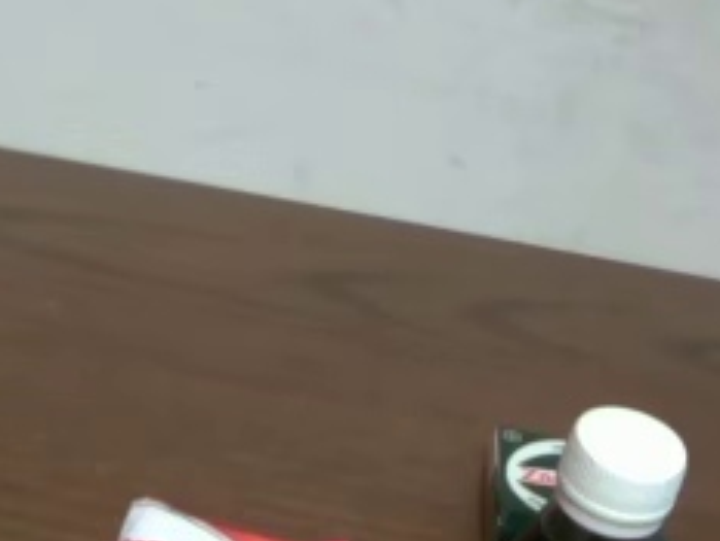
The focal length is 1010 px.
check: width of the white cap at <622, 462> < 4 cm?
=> yes
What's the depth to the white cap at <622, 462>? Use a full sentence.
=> The estimated depth of the white cap at <622, 462> from the camera is 24.5 cm.
